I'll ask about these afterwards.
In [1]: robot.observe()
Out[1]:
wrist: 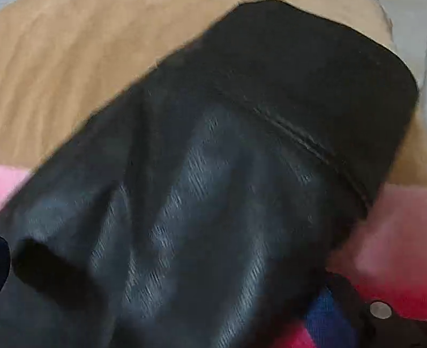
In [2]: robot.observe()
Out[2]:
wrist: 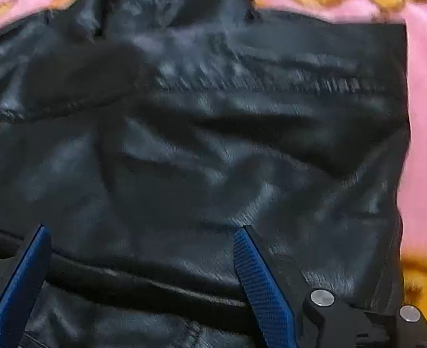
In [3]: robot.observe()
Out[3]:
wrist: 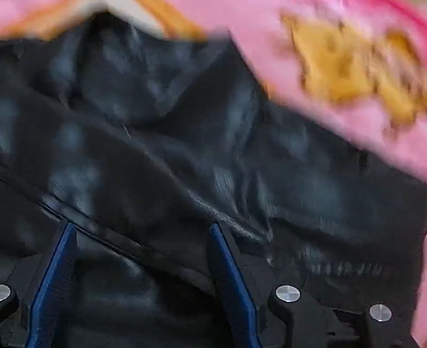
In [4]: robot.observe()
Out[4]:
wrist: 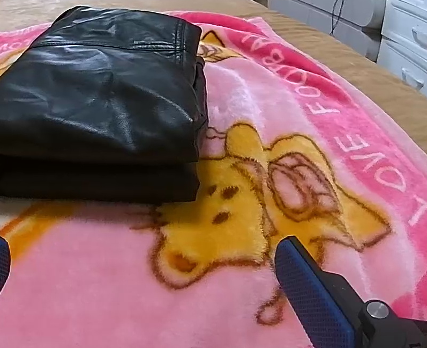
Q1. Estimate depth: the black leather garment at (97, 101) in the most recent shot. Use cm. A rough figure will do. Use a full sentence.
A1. As far as I can tell, the black leather garment at (97, 101) in the most recent shot is 23 cm from the camera.

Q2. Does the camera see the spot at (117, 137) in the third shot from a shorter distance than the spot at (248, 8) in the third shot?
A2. yes

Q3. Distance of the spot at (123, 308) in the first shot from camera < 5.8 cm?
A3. no

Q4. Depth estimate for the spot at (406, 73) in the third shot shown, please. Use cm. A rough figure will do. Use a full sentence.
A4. From where the picture was taken, the spot at (406, 73) in the third shot shown is about 32 cm away.

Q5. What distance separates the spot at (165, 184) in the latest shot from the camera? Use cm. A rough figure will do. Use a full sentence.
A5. The spot at (165, 184) in the latest shot appears at a camera distance of 25 cm.

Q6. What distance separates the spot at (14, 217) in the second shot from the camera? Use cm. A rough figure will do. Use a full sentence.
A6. Measured from the camera, the spot at (14, 217) in the second shot is 17 cm away.

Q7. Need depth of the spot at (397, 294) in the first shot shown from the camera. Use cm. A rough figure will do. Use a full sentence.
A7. From where the picture was taken, the spot at (397, 294) in the first shot shown is about 10 cm away.

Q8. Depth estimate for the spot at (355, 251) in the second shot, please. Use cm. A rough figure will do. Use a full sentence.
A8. The spot at (355, 251) in the second shot lies at roughly 13 cm from the camera.

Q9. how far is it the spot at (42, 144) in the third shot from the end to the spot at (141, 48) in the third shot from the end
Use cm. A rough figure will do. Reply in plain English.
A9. Straight-line distance, the spot at (42, 144) in the third shot from the end to the spot at (141, 48) in the third shot from the end: 9 cm.

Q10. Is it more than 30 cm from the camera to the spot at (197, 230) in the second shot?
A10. no

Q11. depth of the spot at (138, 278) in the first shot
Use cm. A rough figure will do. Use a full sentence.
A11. Relative to the camera, the spot at (138, 278) in the first shot sits at a depth of 10 cm.

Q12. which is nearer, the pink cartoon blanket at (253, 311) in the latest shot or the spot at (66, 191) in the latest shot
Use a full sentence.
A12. Checking the pink cartoon blanket at (253, 311) in the latest shot against the spot at (66, 191) in the latest shot, the one with less depth is the pink cartoon blanket at (253, 311) in the latest shot.

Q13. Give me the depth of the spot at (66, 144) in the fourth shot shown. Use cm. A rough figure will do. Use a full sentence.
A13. The distance from the camera to the spot at (66, 144) in the fourth shot shown is 22 cm.

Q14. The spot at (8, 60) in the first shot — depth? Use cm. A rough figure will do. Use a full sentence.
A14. Relative to the camera, the spot at (8, 60) in the first shot sits at a depth of 22 cm.

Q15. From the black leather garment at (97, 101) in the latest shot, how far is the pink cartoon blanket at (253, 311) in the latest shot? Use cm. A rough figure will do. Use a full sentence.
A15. Taking depth into account, the black leather garment at (97, 101) in the latest shot and the pink cartoon blanket at (253, 311) in the latest shot are 18 cm apart.

